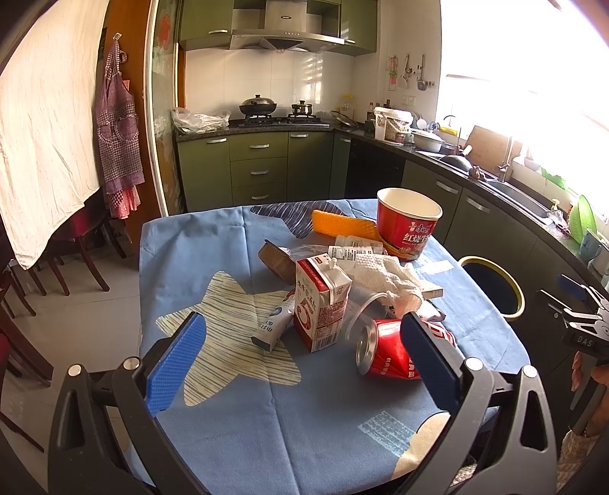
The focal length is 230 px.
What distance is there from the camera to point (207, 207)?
1852mm

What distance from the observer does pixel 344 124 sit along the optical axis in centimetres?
196.5

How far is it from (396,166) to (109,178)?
5.182 feet

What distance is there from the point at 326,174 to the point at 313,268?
6.334ft

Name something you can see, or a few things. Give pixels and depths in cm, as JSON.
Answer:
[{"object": "red noodle bowl", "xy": [409, 225], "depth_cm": 38.0}, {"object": "crumpled white napkin", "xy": [385, 272], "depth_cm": 29.3}, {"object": "red-and-white milk carton", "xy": [322, 302], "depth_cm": 21.6}, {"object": "small pouch", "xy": [272, 324], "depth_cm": 27.6}, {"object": "blue-clothed table", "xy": [228, 411], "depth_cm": 20.3}, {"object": "orange sponge", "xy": [342, 225], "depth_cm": 44.0}]

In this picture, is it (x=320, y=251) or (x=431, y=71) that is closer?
(x=320, y=251)

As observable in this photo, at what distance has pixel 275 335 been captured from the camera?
0.875 ft

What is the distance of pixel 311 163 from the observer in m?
1.916

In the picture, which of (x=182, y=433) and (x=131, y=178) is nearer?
(x=182, y=433)

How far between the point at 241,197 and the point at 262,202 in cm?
19.1

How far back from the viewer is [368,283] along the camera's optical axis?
0.969ft

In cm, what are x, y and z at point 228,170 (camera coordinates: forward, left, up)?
(173.0, 58.3, 62.7)

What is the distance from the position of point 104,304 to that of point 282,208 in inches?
57.05

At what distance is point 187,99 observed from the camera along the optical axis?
1.681 meters

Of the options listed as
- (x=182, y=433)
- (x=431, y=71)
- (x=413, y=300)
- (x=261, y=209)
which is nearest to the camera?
(x=182, y=433)

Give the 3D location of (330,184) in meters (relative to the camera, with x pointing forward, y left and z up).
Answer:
(2.090, -0.258, 0.602)

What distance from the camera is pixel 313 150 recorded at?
185.4cm

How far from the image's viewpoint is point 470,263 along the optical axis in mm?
533
